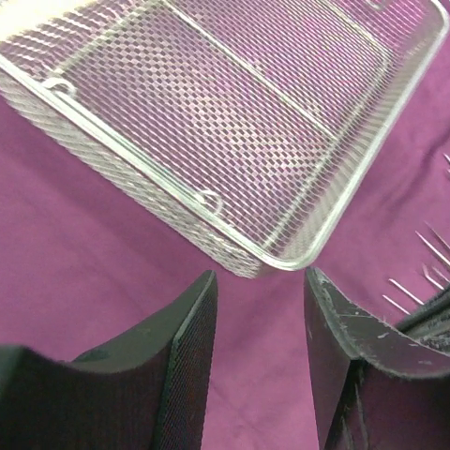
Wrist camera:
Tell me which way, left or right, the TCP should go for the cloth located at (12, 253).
left
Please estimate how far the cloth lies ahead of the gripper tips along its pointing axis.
approximately 7.0 centimeters
